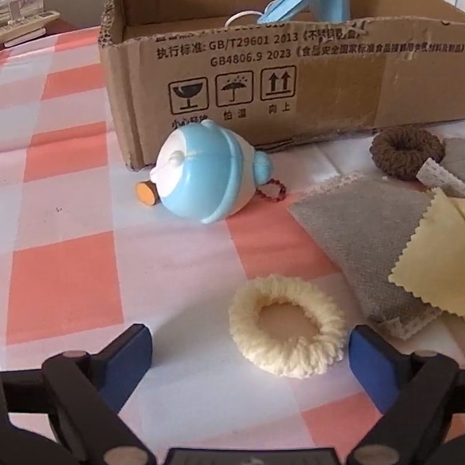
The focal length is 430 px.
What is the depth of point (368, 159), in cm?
24.9
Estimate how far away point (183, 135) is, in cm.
18.4
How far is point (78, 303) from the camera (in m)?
0.17
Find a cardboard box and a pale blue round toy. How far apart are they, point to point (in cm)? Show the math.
Cardboard box: pixel (413, 60), depth ≈ 23.2 cm
Pale blue round toy: pixel (206, 174), depth ≈ 18.1 cm
Gap across the image ≈ 14.2 cm
Depth gap = 23.2 − 18.1 = 5.1 cm
Distance = √(gap across the image² + depth gap²) = √(14.2² + 5.1²) = 15.1 cm
